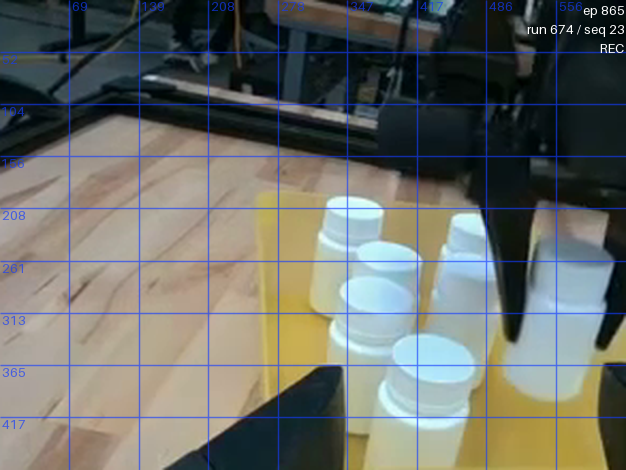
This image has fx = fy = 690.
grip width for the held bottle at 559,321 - 0.03m
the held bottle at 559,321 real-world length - 0.08m
